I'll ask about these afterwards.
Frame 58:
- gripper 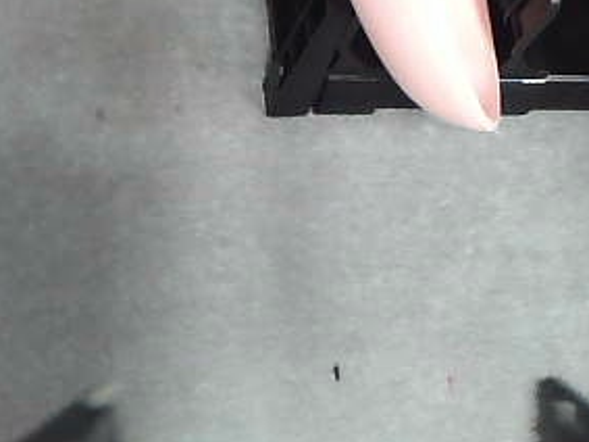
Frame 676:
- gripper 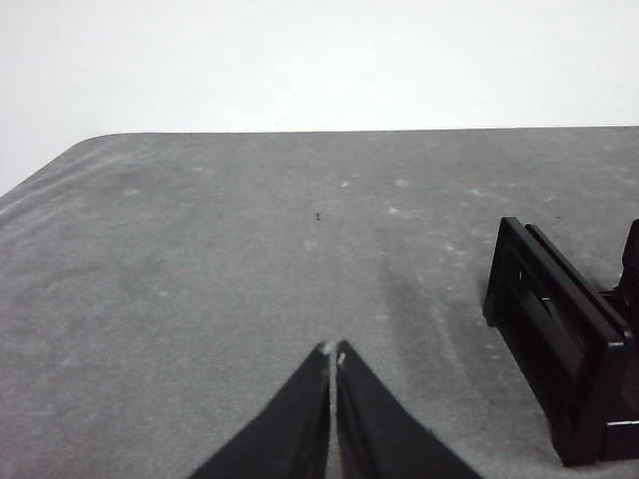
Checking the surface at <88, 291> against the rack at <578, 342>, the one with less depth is the rack at <578, 342>.
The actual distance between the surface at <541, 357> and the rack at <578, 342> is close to 1.7 inches.
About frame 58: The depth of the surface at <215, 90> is 13.8 inches.
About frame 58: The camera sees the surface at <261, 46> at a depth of 14.3 inches.
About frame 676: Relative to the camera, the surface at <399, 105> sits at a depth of 27.8 inches.
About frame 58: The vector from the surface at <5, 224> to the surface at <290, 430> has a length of 4.6 inches.
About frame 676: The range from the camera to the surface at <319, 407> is 3.7 inches.
